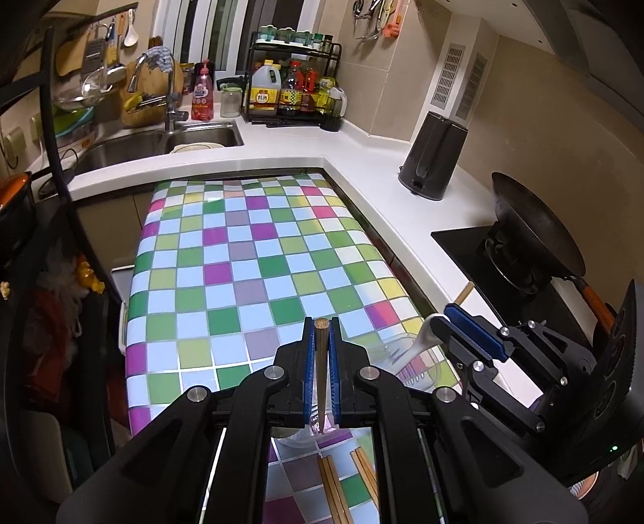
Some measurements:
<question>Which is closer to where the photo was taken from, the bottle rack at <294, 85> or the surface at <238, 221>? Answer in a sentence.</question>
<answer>Measured from the camera, the closer of the bottle rack at <294, 85> and the surface at <238, 221> is the surface at <238, 221>.</answer>
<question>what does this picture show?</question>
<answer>a kitchen seen from a robot's camera, with black robot arms reaching over a colorful checkered surface.</answer>
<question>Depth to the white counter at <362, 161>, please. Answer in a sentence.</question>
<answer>Measured from the camera, the white counter at <362, 161> is 75.6 centimetres away.</answer>
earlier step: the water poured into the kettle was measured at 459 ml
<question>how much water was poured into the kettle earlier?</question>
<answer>459 ml of water was poured in.</answer>
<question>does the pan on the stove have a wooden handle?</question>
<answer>yes, it does</answer>
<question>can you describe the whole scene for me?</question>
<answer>it's a kitchen with a white counter wrapping around a table area covered in a colorful checkered cloth. there's a sink and a black rack of bottles toward the back, with a dark kettle and a pan on a stove to the right. black robot arms reach in from the bottom, near some wooden sticks and clear dishes.</answer>
